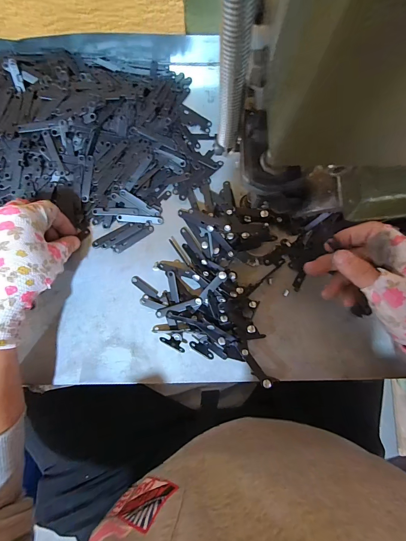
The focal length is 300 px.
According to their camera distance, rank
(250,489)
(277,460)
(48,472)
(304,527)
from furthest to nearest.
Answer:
(48,472) > (277,460) > (250,489) > (304,527)

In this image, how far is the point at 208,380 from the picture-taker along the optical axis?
31.2 centimetres

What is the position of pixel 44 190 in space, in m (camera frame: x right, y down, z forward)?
(-0.177, -0.090, 0.330)

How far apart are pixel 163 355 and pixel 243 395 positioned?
0.350m

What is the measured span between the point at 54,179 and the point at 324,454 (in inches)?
16.02

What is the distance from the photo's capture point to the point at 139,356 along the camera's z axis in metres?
0.316

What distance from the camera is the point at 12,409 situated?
25.0 cm

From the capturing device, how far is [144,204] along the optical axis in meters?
0.345

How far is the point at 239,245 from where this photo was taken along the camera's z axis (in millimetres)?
319

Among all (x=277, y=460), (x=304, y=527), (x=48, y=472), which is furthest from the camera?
(x=48, y=472)

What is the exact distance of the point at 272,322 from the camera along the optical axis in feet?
1.074

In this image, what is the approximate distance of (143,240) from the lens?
1.124 ft

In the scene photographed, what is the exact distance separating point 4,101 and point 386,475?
1.762 feet

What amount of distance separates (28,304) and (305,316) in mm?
273

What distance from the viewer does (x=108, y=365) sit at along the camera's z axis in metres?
0.314

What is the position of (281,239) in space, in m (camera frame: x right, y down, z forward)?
(0.092, -0.036, 0.345)

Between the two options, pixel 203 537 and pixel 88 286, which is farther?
pixel 88 286

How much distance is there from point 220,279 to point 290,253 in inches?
3.72

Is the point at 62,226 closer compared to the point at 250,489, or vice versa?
the point at 250,489

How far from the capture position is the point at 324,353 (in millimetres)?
318

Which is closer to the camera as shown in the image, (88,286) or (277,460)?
(277,460)

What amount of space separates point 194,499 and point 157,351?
0.132 metres

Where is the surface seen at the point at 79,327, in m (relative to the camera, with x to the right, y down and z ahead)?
(-0.134, 0.062, 0.321)
